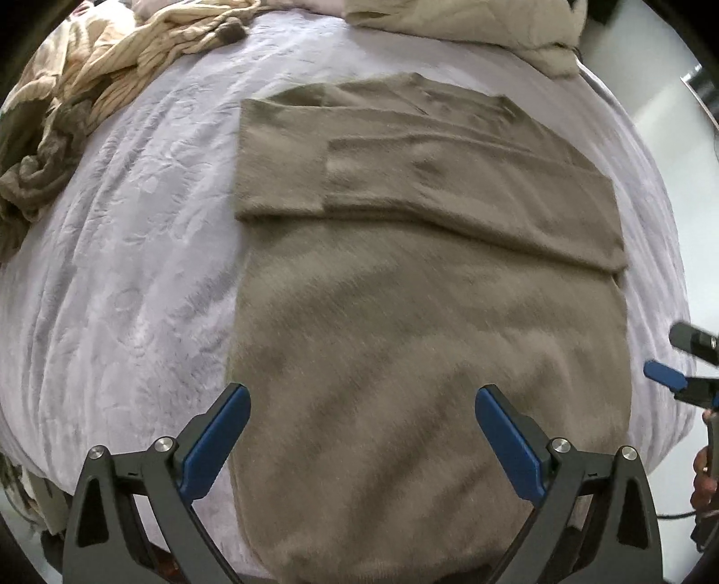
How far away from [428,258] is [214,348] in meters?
0.171

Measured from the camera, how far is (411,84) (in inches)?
9.55

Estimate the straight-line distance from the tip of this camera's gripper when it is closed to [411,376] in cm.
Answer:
5.8

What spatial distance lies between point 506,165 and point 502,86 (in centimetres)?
18.4

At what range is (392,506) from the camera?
0.153m

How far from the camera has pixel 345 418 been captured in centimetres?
16.5

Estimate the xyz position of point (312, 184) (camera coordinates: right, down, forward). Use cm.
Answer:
(-3.7, -9.2, 19.8)

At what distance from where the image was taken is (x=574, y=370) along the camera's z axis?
0.187m

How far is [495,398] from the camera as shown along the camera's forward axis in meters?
0.096

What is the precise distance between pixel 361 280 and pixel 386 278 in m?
0.017

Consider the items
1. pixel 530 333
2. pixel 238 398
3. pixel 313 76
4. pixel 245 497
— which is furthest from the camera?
pixel 313 76

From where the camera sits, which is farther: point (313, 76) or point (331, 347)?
point (313, 76)

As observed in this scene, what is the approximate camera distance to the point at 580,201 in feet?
0.771

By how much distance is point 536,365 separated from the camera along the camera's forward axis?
18.5cm

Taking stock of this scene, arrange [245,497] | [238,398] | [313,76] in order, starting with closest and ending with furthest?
[238,398]
[245,497]
[313,76]

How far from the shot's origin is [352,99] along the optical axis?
23.3 centimetres

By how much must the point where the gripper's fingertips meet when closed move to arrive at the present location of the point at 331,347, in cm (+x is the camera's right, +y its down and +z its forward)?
(-1.9, -0.6, 4.7)

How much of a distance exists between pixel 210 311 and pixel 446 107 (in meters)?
0.313

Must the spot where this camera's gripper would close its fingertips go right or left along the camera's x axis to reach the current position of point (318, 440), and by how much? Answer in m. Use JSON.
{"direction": "left", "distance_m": 0.027}

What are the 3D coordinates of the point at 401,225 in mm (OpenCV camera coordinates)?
(30, -59, 203)

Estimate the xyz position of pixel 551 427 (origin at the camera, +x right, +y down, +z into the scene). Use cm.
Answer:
(15.7, 10.3, 17.1)

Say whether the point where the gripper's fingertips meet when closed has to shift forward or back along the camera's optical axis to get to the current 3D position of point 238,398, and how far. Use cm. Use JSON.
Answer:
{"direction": "back", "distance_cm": 3.2}

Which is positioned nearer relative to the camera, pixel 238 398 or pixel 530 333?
pixel 238 398

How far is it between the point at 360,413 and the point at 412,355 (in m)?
0.051

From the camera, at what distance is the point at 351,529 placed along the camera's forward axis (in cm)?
14.4
